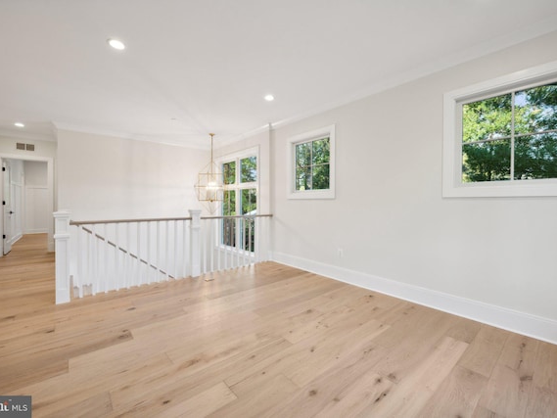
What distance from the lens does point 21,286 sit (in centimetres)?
329

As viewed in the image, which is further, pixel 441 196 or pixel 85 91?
pixel 85 91

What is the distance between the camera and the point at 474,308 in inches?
95.5

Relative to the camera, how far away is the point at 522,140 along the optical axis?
89.9 inches

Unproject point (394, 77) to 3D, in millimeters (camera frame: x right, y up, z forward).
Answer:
(1338, 1507, 2951)

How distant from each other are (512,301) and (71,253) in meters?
6.18

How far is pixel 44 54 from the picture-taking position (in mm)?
2498

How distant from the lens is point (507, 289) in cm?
227

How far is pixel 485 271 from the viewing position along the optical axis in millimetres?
2381

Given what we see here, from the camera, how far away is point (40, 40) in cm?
229

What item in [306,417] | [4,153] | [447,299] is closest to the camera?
[306,417]

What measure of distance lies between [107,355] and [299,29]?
9.64 ft

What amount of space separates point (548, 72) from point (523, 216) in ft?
3.85

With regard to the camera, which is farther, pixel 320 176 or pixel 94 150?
pixel 94 150

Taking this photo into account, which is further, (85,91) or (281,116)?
(281,116)

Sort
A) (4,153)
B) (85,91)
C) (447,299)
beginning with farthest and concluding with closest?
1. (4,153)
2. (85,91)
3. (447,299)

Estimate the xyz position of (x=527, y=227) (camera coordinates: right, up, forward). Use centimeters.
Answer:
(210, -16, 218)

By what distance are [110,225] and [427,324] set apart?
5.48 metres

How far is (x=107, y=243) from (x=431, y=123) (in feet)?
12.8

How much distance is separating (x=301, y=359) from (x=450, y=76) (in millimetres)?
2967

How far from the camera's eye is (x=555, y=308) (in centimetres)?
205

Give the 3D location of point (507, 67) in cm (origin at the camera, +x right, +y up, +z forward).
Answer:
(202, 125, 227)

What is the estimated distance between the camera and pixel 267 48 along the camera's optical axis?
2.44 m
